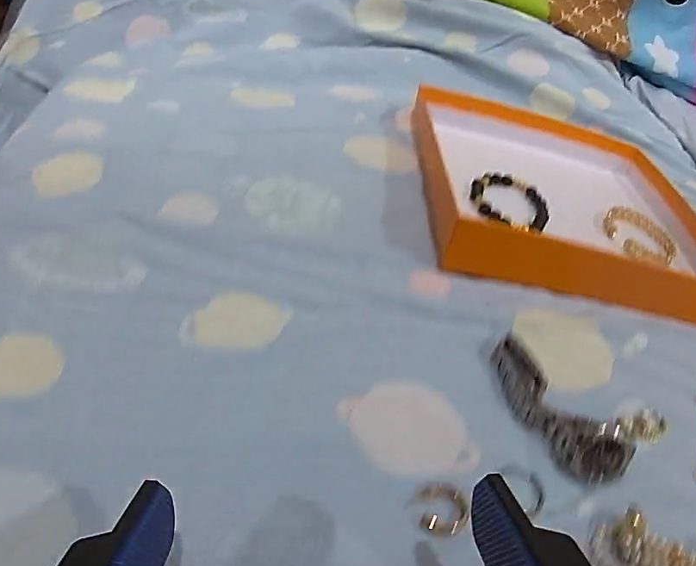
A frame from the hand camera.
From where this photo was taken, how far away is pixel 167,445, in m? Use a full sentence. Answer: The distance between the camera and pixel 167,445 comes out to 0.162 metres.
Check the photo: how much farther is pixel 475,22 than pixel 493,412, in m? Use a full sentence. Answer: Behind pixel 493,412, at a greater camera distance, sits pixel 475,22, by 0.352 metres.
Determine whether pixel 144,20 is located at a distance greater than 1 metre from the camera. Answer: No.
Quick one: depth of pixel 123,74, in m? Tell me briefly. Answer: Along the camera's viewing axis, pixel 123,74 is 0.417 metres out.
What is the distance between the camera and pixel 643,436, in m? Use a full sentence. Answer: The estimated depth of pixel 643,436 from the camera is 0.197 metres.
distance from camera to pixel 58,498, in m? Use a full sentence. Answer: From the viewpoint of this photo, pixel 58,498 is 0.139 metres away.
